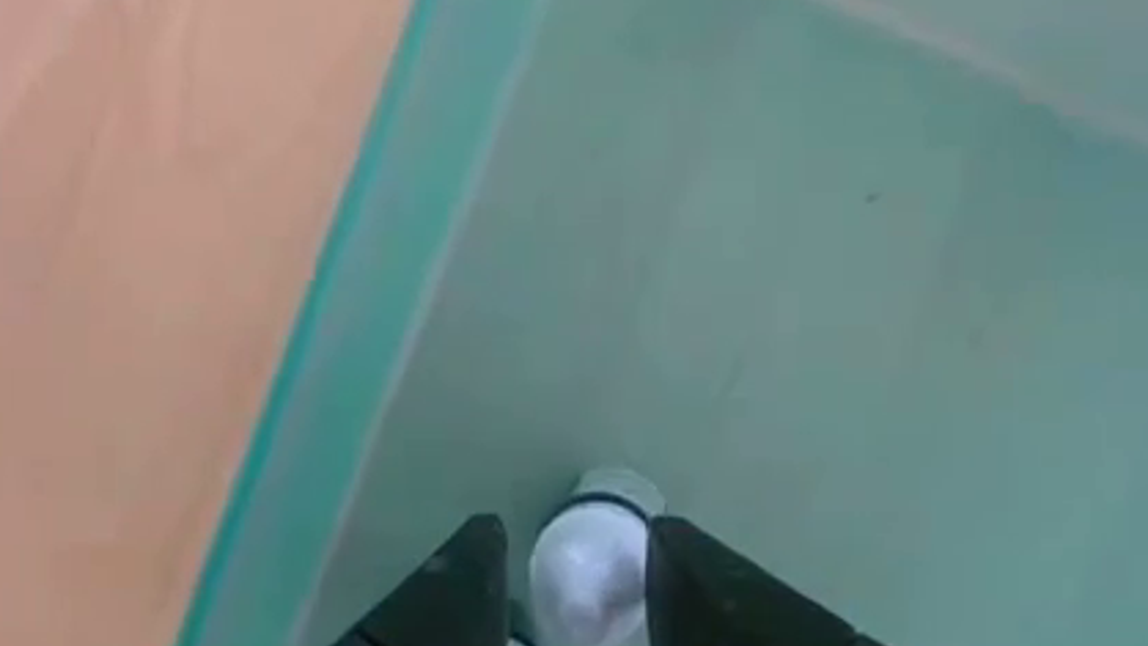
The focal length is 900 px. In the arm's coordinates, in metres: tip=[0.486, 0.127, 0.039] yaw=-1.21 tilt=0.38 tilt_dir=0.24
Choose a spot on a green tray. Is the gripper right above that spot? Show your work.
Green tray: at (767, 191)
Where the gripper would land: (565, 574)
Offset right in the picture ≈ 0.038 m
Offset up in the picture ≈ 0.061 m
Picture right, in the arm's axes = (cos(yaw), sin(yaw)) = (cos(-1.21), sin(-1.21)) = (0.353, -0.936)
Picture up, in the arm's axes = (-sin(yaw), cos(yaw)) = (0.936, 0.353)
Move = offset right * picture right + offset up * picture up = 0.038 * (0.353, -0.936) + 0.061 * (0.936, 0.353) = (0.071, -0.014) m
Goal = tip + move = (0.486, 0.127) + (0.071, -0.014) = (0.557, 0.113) m
Length of the move = sqrt(0.071^2 + (-0.014)^2) = 0.072 m
Lined up (within 0.02 m)? 0.072 >= 0.02, so no
